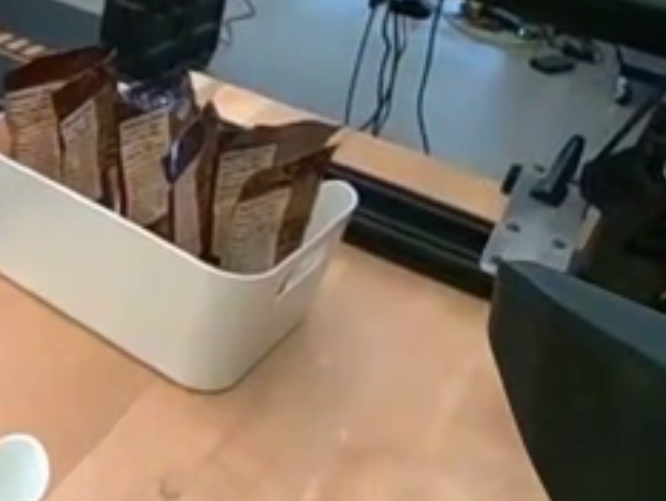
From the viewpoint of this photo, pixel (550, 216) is 70.6 centimeters away.
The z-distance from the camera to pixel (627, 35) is 88.1 centimeters.
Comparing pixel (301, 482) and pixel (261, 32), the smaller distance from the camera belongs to pixel (301, 482).
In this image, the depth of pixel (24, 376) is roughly 46.1 centimeters.
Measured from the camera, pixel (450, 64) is 347.6 centimeters away.
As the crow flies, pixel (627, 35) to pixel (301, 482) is 58.5 centimeters.
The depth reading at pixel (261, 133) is 48.1 centimeters.
